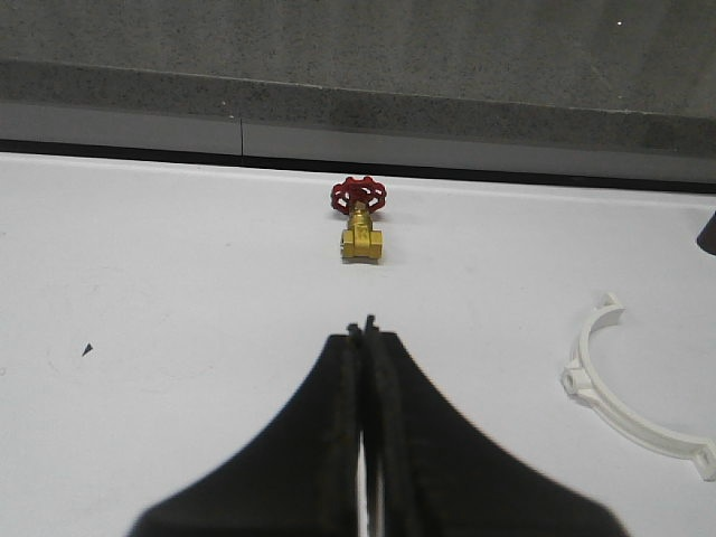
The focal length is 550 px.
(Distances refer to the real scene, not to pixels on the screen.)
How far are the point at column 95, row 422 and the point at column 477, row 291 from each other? 30.3 cm
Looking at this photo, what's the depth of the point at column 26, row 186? 50.8 cm
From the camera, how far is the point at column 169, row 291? 43.4 cm
